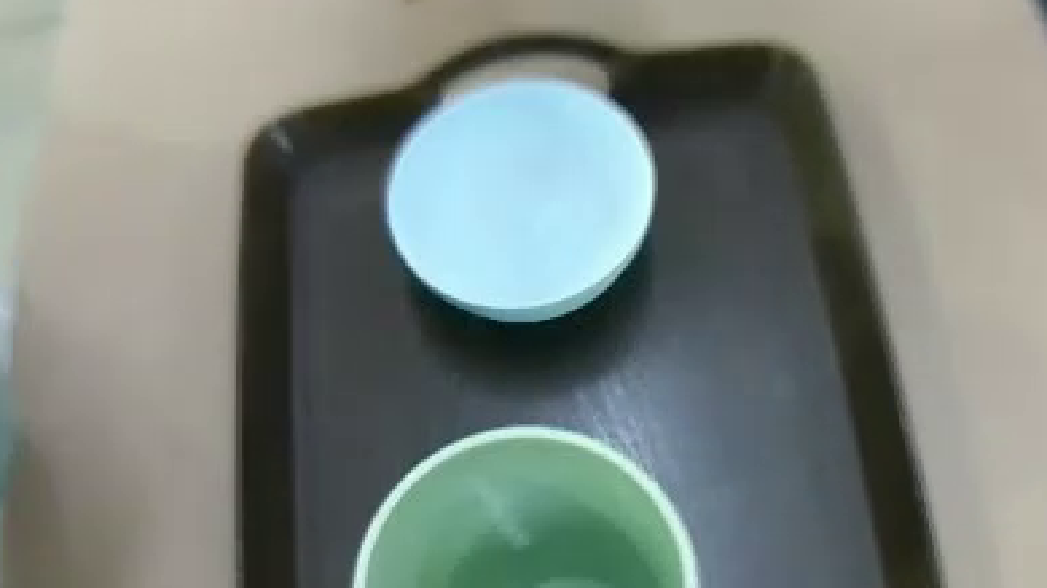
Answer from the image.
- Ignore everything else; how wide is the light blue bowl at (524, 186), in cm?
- 11.3 cm
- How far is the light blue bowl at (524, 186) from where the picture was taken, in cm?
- 40.2 cm
